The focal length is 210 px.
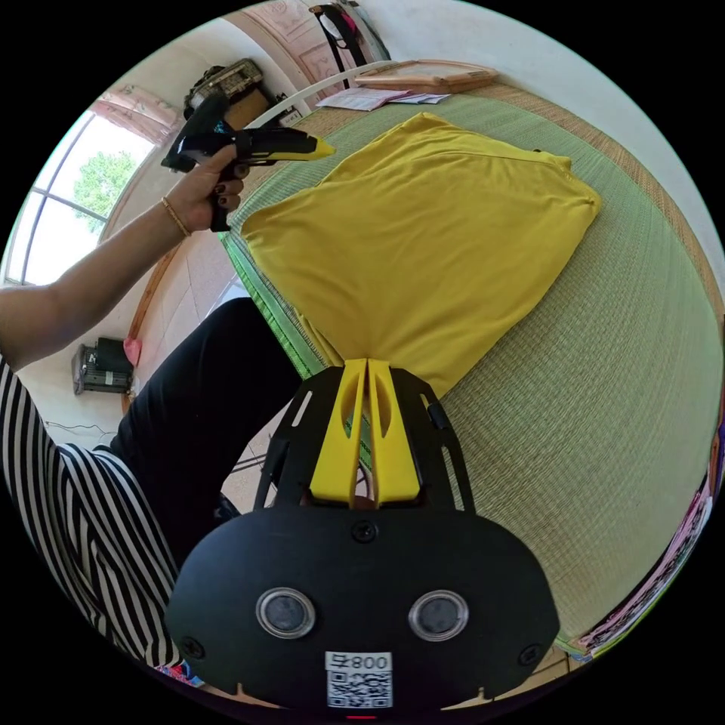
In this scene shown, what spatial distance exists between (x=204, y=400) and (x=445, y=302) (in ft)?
1.15

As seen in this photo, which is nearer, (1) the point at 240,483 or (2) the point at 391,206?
(2) the point at 391,206

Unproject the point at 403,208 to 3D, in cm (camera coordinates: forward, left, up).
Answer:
(22.0, -4.8, 20.1)

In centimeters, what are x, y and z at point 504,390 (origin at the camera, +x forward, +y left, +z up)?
(18.3, -13.7, -2.0)

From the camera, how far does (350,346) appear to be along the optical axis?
0.21 meters

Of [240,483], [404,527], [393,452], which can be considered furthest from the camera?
[240,483]

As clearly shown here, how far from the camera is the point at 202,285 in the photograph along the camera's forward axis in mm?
1396

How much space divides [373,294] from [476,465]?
0.20 metres

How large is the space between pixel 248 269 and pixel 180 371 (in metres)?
0.20

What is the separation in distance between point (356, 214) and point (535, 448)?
0.34 metres

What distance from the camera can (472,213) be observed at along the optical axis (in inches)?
7.61

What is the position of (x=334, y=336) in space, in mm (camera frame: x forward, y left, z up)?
(218, 32, 34)

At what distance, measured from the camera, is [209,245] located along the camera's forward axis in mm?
1502

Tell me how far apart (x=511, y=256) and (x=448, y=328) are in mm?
115

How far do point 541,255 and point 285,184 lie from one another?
1.544 ft

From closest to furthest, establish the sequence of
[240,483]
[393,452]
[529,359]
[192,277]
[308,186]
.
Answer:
[393,452], [529,359], [308,186], [240,483], [192,277]

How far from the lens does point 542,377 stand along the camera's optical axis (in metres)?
0.17

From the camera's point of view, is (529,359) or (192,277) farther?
(192,277)

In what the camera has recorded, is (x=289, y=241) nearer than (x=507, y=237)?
No

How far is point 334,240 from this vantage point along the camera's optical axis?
232 millimetres

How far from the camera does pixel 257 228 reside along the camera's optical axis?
0.914 ft

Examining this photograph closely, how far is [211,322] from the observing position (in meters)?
0.31

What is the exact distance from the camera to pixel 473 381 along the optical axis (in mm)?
193
